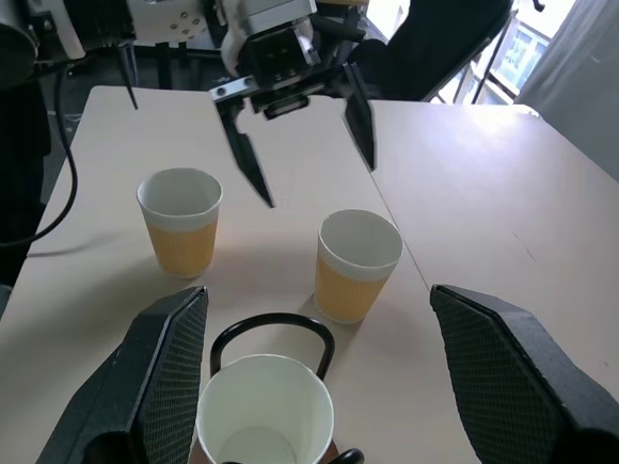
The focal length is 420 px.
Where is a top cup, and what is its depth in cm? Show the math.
Position in the image: (179, 200)
Edges: (179, 169), (179, 276)
Apparent size = 276 - 169 = 107 px
True size ≈ 10.2 cm
Depth = focal length · true size / apparent size = 420 · 10.2 / 107 = 40.0 cm
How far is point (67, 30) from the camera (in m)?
0.279
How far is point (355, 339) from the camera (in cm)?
38.5
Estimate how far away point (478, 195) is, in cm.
57.8
